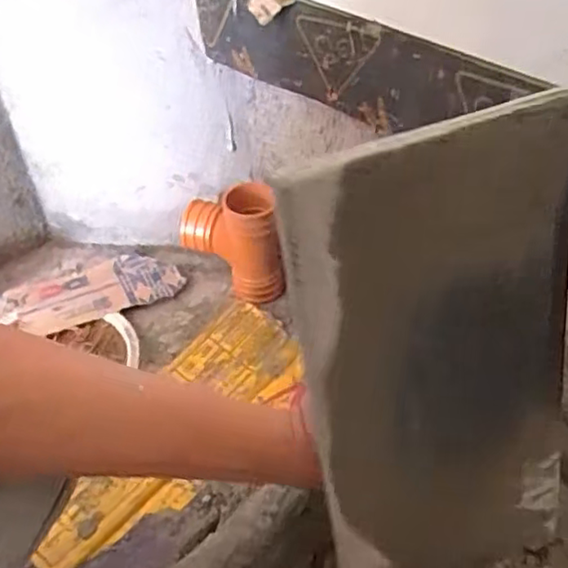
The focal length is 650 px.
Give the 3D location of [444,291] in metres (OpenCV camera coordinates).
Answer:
(0.070, 0.003, 0.277)

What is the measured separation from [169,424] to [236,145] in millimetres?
491

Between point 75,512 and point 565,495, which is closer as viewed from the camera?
point 565,495

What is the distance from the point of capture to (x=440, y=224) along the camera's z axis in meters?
0.257

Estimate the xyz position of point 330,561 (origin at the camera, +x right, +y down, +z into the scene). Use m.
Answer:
(0.039, 0.228, 0.537)

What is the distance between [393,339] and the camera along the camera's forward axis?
0.947ft

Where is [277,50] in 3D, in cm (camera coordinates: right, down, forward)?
(-0.6, -22.8, 62.2)

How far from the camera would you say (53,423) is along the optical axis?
36.4 cm

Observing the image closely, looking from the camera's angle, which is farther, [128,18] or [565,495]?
[128,18]

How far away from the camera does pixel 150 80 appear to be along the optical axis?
29.80 inches

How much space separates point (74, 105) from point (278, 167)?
26.1 cm

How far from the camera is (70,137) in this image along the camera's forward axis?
32.45 inches

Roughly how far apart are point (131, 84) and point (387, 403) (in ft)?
1.923

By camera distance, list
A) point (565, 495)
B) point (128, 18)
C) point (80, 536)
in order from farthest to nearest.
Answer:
point (128, 18)
point (80, 536)
point (565, 495)

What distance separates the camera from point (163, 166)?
0.836m

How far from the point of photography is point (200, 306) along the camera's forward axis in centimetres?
83.5

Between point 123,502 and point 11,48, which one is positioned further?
point 11,48

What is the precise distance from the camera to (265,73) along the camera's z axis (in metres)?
0.654

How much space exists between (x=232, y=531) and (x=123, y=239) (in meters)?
0.546

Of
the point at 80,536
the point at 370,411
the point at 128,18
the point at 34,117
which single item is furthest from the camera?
the point at 34,117

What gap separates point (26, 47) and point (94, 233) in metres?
0.265

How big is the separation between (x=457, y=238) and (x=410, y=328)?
4.8cm

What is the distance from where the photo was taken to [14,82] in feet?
2.527
